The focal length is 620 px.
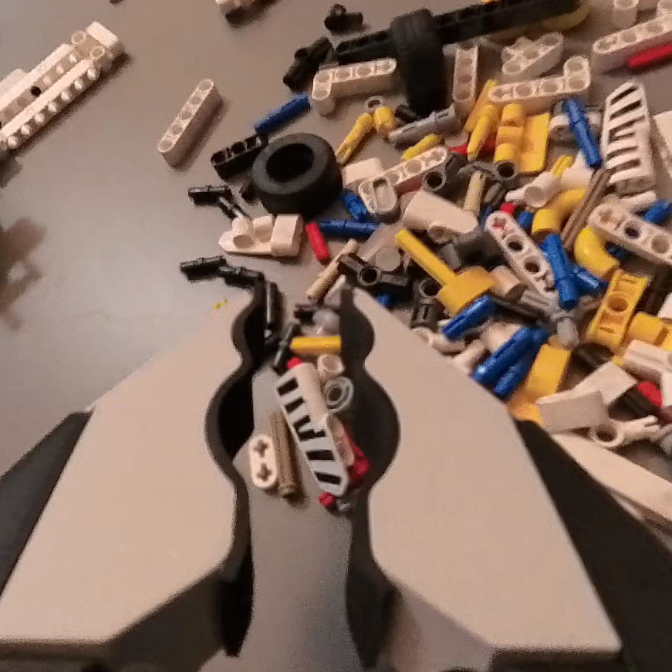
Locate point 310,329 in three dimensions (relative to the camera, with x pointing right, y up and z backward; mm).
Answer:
(-9, 2, -195)

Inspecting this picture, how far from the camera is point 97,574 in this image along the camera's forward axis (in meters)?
0.068

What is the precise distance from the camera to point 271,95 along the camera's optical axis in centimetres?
25.4

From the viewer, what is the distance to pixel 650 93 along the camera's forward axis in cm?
20.7

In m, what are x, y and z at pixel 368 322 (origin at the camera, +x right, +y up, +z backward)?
(0.006, 0.002, -0.118)

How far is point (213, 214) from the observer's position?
9.07 inches

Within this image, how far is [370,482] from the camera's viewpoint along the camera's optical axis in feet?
0.526

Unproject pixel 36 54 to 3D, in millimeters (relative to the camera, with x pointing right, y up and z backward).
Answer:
(-155, 144, -315)

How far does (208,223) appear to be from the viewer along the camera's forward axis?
0.229 m

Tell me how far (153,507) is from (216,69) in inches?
9.45

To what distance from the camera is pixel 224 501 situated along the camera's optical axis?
3.08 inches

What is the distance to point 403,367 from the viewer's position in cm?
10.5

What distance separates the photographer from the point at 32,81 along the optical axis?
0.285m
